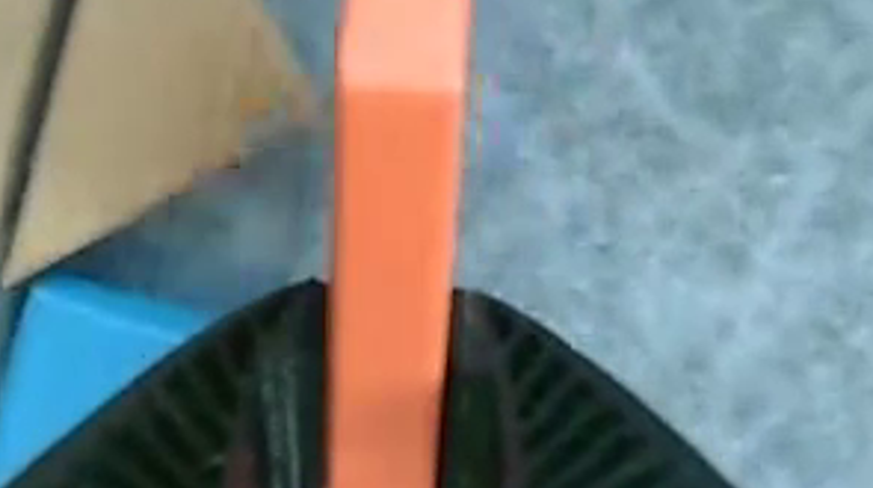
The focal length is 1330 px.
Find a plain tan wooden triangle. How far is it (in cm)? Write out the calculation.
Location: (176, 75)
Opposite edges: (69, 34), (315, 99)
Span in pixels = √((315 − 69)² + (99 − 34)²) = 254 px
Physical span ≈ 2.3 cm
Distance from the camera = focal length × physical span ÷ span in pixels = 1330 × 2.3 ÷ 254 = 12.0 cm
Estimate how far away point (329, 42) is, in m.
0.13
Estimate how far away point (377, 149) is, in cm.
9.2
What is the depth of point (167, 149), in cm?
12.6
